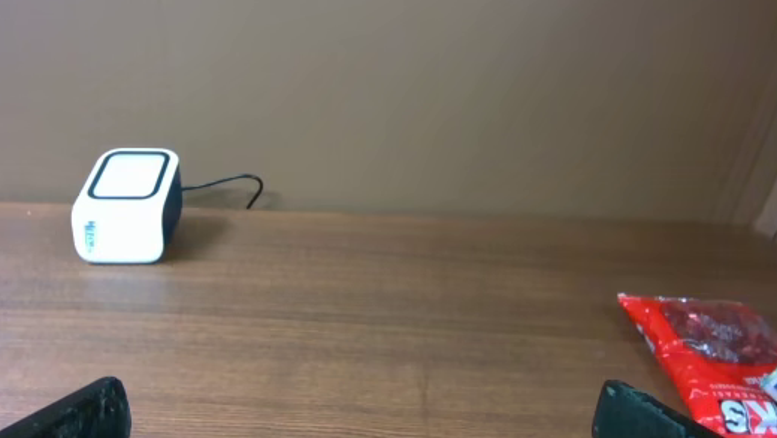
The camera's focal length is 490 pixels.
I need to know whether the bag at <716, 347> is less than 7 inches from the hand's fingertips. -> no
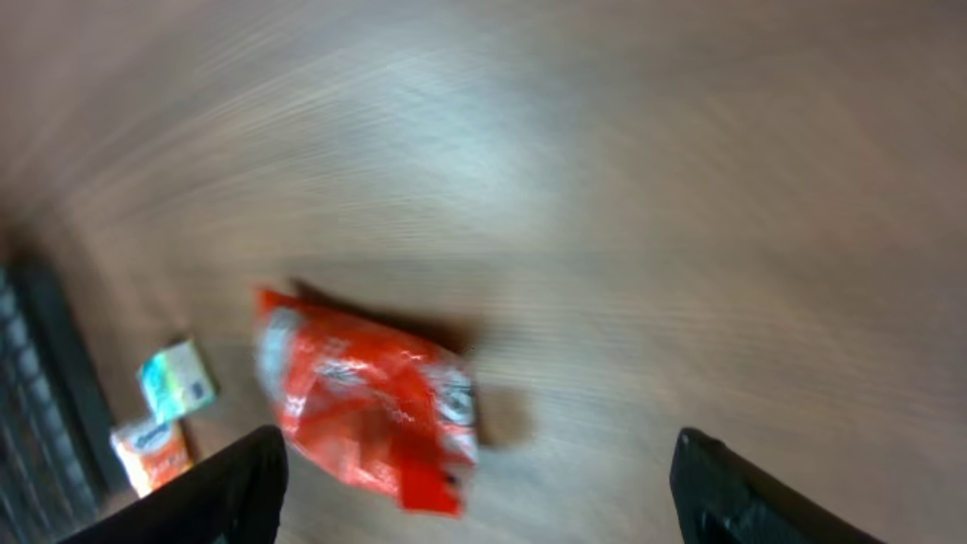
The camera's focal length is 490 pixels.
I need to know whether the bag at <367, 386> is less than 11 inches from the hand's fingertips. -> yes
